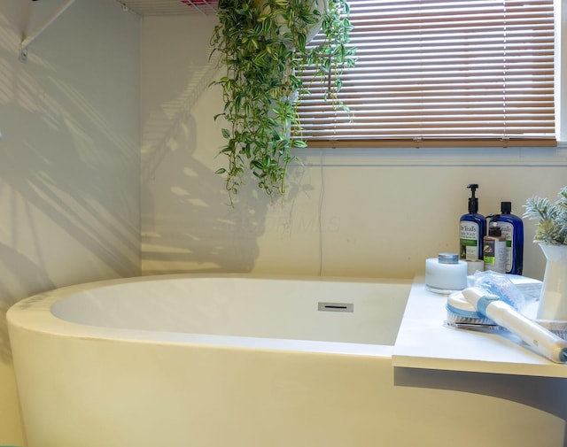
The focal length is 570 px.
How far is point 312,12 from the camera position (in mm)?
1786

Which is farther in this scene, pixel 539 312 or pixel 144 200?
pixel 144 200

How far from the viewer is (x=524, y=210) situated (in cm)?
195

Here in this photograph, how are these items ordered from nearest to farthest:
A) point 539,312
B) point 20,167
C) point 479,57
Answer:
point 539,312, point 20,167, point 479,57

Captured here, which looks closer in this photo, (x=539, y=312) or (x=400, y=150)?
(x=539, y=312)

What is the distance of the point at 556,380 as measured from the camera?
43.1 inches

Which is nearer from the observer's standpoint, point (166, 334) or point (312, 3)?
point (166, 334)

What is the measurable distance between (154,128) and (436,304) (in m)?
1.35

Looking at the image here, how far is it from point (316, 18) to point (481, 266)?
93 centimetres

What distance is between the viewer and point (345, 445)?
1088 mm

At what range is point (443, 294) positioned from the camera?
1.61 metres

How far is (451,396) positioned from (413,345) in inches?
4.3

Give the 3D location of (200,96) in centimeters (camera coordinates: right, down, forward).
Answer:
(-32, -49, 222)

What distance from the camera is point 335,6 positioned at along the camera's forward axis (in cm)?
188

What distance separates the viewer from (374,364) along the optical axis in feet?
3.48

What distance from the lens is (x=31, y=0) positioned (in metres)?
1.68

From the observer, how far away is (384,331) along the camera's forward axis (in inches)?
74.0

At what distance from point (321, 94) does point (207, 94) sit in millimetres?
445

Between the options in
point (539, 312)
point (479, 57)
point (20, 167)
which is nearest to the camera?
point (539, 312)

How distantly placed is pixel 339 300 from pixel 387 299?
0.16 meters

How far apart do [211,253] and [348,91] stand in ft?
2.65

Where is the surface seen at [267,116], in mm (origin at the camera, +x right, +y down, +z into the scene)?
(-56, -385, 2059)

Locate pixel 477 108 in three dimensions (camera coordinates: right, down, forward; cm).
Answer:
(67, -40, 197)
